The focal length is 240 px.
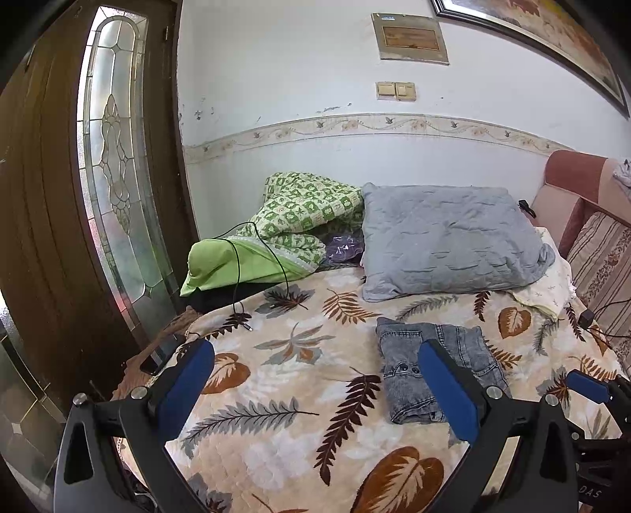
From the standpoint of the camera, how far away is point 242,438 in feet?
1.013

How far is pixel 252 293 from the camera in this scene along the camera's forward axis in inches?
25.91

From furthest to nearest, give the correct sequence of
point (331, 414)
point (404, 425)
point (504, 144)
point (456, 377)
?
point (504, 144) > point (331, 414) > point (404, 425) > point (456, 377)

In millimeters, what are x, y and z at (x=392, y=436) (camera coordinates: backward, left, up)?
(-297, -121, -254)

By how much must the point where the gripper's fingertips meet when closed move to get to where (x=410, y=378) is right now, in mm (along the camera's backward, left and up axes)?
(-210, -154, -137)

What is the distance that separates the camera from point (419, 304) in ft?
2.024

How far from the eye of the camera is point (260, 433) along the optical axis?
1.049 ft

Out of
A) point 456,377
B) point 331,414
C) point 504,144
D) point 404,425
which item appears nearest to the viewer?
point 456,377

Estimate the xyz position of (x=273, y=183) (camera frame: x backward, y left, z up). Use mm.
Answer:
(-978, 174, 377)

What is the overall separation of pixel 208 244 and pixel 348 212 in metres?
0.459

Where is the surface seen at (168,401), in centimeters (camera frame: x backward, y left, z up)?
(-6.6, 5.2, -4.6)

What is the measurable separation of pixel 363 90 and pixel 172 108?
0.921 metres

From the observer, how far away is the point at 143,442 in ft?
0.141

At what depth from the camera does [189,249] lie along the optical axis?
1132 millimetres

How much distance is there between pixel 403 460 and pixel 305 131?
1.142 metres

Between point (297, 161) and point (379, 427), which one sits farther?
point (297, 161)

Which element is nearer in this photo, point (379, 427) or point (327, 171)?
point (379, 427)

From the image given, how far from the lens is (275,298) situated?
0.682 metres

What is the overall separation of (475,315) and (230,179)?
1176mm

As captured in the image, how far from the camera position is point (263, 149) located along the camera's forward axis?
1.013m

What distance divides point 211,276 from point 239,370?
0.331 meters

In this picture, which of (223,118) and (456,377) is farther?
(223,118)

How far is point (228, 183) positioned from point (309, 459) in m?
1.188

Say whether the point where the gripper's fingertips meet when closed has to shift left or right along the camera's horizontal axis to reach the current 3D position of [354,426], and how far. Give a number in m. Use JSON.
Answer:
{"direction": "right", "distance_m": 0.063}

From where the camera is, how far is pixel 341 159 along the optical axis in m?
0.974

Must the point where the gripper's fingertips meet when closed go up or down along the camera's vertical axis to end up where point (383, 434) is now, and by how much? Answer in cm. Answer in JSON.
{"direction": "down", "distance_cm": 21.8}

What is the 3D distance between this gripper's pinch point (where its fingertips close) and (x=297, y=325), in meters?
0.472
